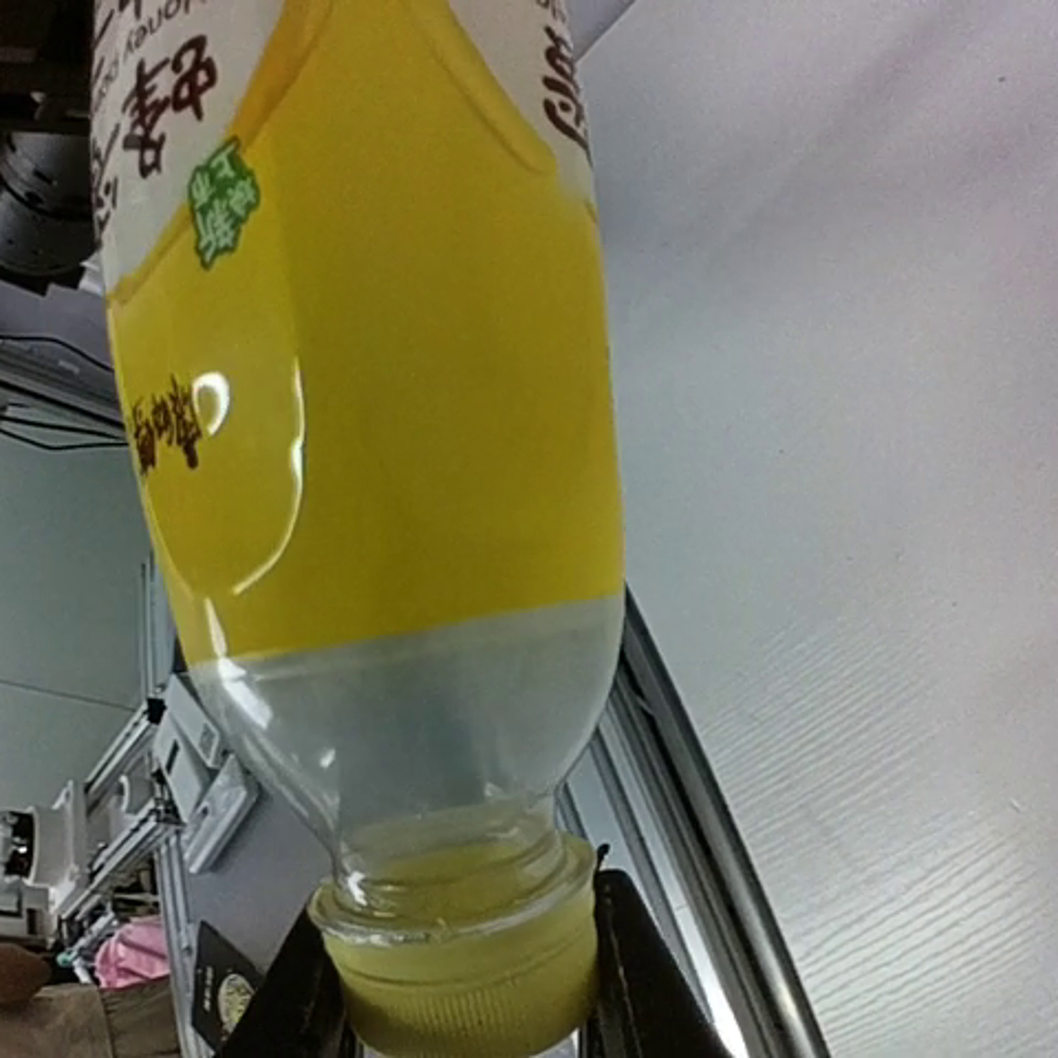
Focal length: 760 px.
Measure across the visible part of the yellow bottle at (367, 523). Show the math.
Real size ≈ 4.5 cm
Opposite edges: (155, 540), (619, 503)
Apparent size = sqrt((619 - 155)^2 + (540 - 503)^2) = 465 px
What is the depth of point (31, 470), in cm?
126.0
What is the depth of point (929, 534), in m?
0.269
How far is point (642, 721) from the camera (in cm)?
34.8
